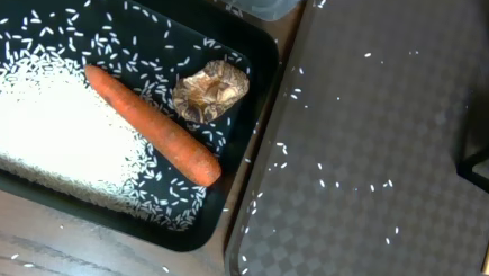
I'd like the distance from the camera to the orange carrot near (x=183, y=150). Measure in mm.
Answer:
289 mm
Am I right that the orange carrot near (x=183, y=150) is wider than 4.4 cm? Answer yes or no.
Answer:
No
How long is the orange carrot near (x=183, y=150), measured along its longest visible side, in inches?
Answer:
5.1 in
